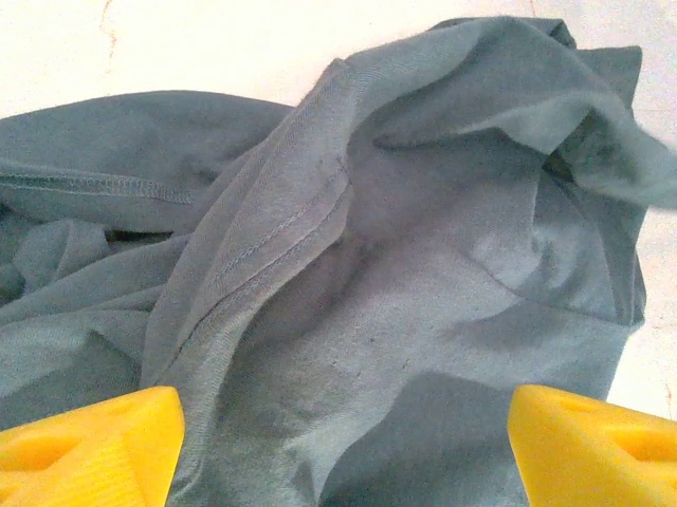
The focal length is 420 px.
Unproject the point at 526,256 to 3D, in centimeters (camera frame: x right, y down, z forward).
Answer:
(7.4, 0.1, 16.4)

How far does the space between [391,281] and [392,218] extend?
0.03 m

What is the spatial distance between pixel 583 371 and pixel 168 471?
16.9cm

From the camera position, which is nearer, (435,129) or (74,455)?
(74,455)

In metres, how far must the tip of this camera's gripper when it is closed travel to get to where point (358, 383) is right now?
0.04

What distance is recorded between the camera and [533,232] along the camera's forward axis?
0.17 metres

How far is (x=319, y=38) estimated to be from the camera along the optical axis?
23.5 cm

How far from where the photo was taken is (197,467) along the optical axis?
0.379 ft

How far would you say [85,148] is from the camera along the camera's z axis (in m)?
0.18

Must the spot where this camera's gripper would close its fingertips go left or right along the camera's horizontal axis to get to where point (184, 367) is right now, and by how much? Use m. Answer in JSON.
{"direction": "left", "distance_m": 0.041}

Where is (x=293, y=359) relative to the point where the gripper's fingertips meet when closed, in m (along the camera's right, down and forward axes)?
(-0.016, -0.002, 0.034)

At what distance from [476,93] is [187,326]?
0.470ft

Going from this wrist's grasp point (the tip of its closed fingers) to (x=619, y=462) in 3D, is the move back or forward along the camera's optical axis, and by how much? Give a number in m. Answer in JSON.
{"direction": "back", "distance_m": 0.033}

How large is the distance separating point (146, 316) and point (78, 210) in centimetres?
5.9

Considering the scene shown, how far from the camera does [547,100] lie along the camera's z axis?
162mm

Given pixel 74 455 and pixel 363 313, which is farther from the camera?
pixel 363 313

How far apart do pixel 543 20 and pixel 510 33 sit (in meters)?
0.08

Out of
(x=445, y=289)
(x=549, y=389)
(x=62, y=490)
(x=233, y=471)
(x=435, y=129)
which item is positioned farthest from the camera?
(x=435, y=129)

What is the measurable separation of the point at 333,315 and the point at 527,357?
8.9 cm

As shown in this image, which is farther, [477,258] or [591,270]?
[591,270]

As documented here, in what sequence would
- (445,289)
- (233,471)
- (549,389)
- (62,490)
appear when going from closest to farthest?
(62,490) → (549,389) → (233,471) → (445,289)

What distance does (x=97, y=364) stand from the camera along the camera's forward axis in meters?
0.13

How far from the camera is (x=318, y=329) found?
0.13 m

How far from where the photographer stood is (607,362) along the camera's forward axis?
0.18 metres

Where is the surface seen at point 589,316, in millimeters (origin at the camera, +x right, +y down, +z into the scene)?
(107, 27, 177)

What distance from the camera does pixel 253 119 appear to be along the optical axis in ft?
0.67

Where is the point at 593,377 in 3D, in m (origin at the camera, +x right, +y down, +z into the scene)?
(0.112, 0.055, 0.180)
